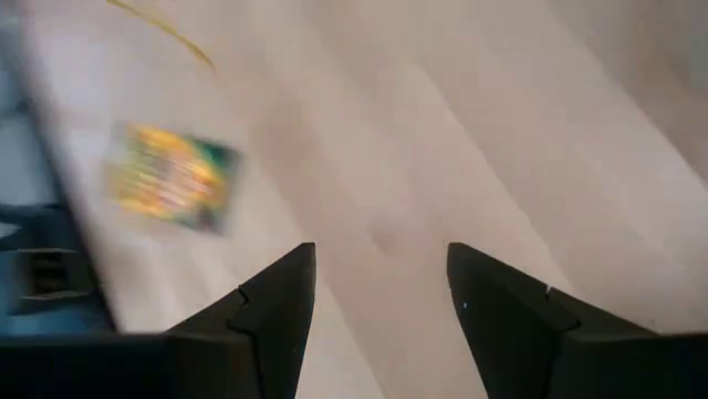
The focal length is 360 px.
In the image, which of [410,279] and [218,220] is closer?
[410,279]

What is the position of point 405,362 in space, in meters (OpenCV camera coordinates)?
(0.036, 0.111, 0.241)

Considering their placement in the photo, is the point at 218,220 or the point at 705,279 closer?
the point at 705,279

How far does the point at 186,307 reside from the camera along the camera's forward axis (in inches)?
11.51

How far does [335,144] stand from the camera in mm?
272

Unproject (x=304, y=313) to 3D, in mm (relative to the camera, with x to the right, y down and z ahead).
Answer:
(-12, 29, 90)

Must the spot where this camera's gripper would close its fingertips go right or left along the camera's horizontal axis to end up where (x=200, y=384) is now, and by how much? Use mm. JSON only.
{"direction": "left", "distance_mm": 28}

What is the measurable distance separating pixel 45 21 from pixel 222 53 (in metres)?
0.230

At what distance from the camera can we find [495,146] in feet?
0.790

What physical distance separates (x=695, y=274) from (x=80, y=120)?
50.0 centimetres

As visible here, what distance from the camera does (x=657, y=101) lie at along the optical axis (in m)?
0.218

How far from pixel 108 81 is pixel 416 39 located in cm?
29.3

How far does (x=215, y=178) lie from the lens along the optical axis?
0.290 meters

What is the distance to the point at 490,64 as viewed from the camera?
247 mm

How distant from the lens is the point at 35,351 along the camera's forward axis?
33 mm

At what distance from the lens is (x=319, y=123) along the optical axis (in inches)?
10.93

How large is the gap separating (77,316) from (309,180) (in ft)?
0.785

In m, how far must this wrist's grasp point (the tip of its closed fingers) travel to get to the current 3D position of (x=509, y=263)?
0.154

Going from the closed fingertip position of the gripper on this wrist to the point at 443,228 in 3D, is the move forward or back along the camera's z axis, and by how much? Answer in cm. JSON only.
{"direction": "forward", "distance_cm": 13.5}

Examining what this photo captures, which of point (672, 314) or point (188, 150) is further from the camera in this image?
point (188, 150)

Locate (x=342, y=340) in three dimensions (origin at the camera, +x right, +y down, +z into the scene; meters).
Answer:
(-0.007, 0.101, 0.254)

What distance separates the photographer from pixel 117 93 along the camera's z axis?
13.31 inches

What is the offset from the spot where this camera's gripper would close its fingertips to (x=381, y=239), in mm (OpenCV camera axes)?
(10, 11, 146)

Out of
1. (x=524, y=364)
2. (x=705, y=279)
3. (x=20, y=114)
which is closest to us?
(x=524, y=364)

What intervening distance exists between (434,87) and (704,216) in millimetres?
178

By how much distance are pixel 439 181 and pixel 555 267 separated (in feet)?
0.297

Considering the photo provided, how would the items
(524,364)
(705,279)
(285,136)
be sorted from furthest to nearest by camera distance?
(285,136), (705,279), (524,364)
